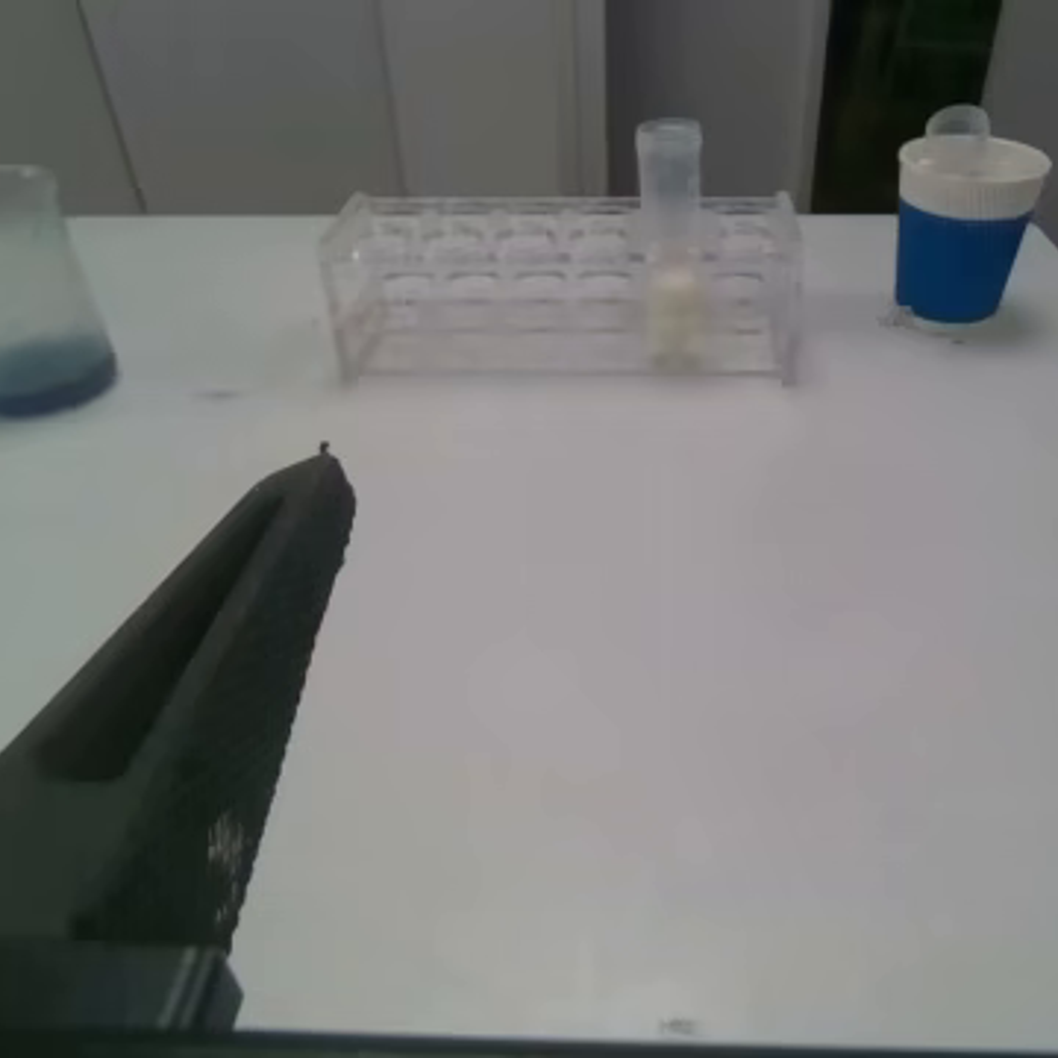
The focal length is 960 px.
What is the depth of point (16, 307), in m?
0.446
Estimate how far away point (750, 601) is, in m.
0.367
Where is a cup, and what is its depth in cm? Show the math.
Location: (971, 174)
Edges: (899, 196), (1018, 240)
Size in pixels = √((1018 - 899)² + (240 - 196)²) = 127 px
Physical size ≈ 6.6 cm
Distance = focal length · physical size / size in pixels = 960 · 6.6 / 127 = 49.9 cm
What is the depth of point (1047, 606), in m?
0.362
